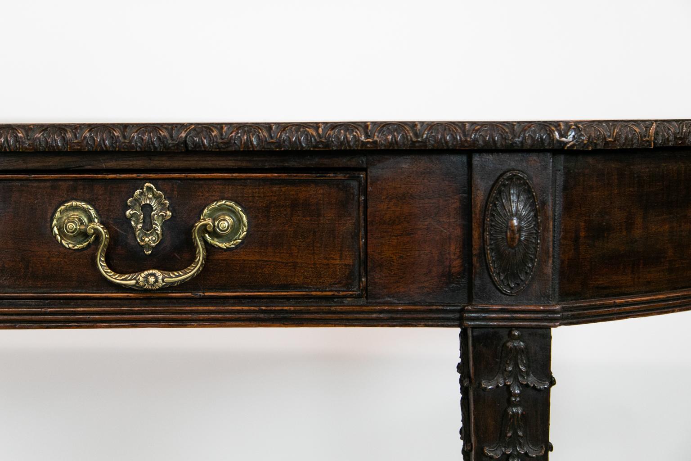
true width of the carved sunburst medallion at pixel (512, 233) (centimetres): 3.5
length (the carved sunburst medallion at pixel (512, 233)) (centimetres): 8.0
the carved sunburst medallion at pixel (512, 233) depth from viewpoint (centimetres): 79.4
